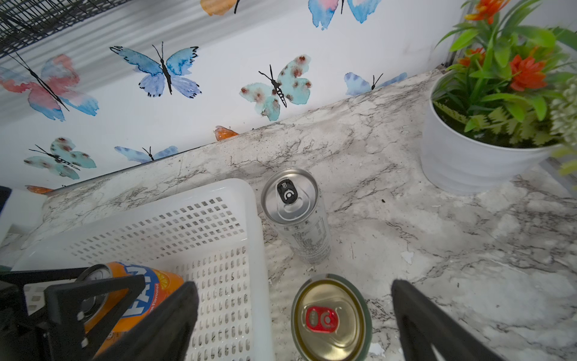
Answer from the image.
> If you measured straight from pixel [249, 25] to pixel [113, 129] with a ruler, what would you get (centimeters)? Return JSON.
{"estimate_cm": 36.5}
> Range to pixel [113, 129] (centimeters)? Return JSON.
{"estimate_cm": 44.2}
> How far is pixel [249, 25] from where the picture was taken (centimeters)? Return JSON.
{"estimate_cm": 33.7}
